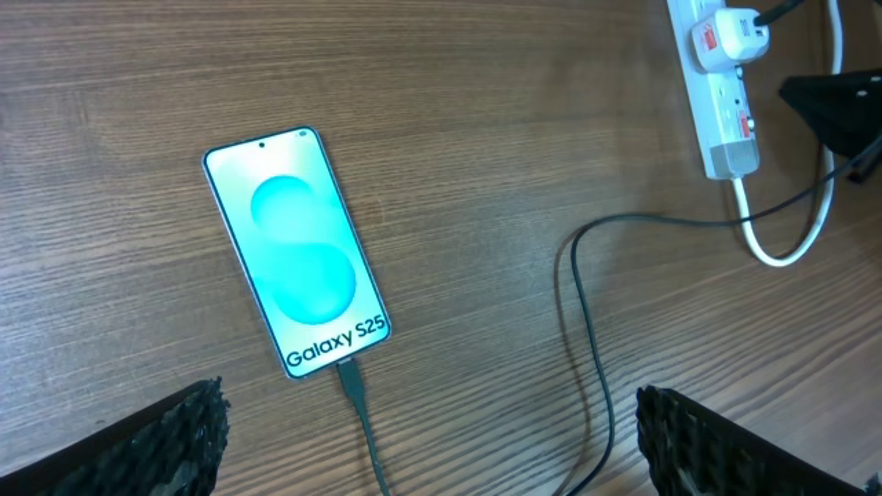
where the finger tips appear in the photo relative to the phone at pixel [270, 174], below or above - Below
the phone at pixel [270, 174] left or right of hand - Left
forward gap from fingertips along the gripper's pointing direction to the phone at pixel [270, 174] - 0.19 m
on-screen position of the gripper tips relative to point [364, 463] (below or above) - Above
